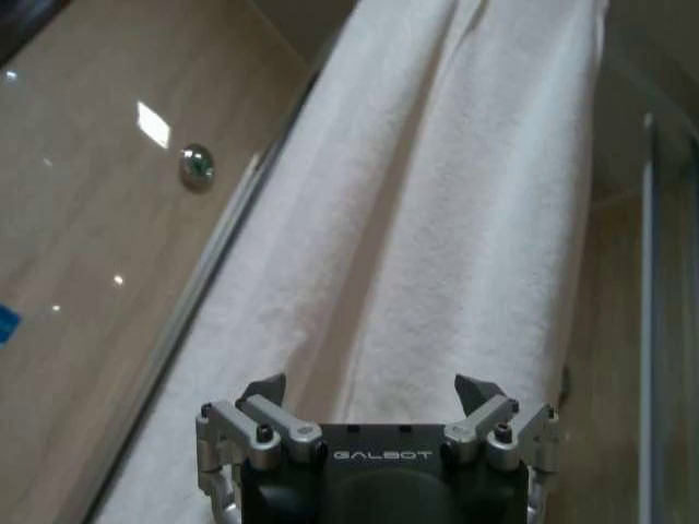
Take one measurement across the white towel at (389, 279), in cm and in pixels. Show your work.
Real size ≈ 32.4 cm
Opposite edges: (254, 212), (562, 365)
Size in pixels = √((562 − 254)² + (365 − 212)²) = 344 px
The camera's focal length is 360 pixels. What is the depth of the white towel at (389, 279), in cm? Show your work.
Distance from the camera = focal length × real size / size in pixels = 360 × 32.4 / 344 = 33.9 cm
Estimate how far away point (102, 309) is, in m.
0.81
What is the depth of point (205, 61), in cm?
102.6
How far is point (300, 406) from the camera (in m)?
0.27
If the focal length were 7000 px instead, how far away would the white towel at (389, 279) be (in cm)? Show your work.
Distance from the camera = focal length × real size / size in pixels = 7000 × 32.4 / 344 = 659.3 cm
